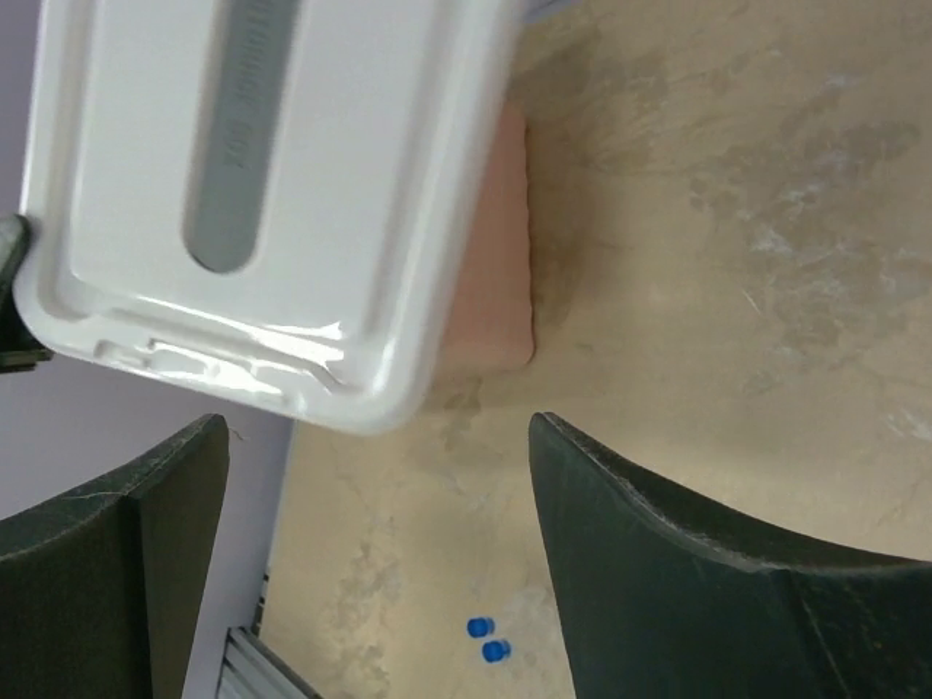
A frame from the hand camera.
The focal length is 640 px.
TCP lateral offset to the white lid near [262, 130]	Left by 5 cm
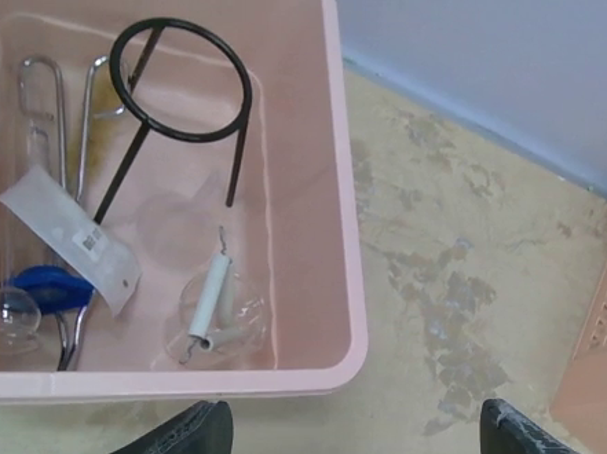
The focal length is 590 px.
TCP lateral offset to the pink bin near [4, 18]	Left by 23 cm
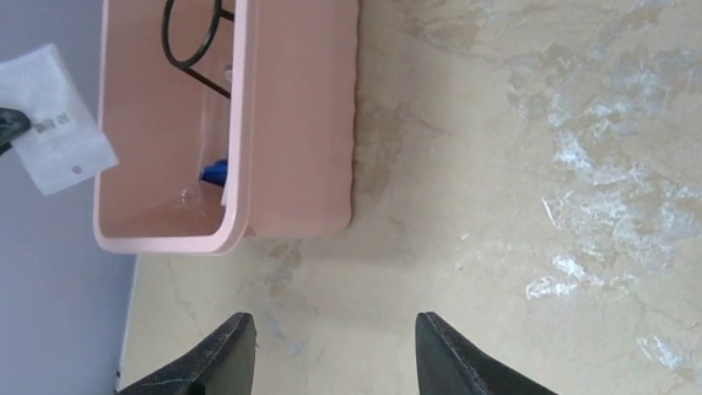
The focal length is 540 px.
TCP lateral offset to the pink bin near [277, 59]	Left by 4 cm
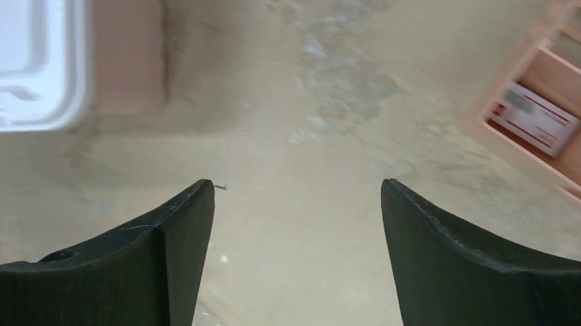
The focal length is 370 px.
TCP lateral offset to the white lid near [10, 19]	Left by 20 cm
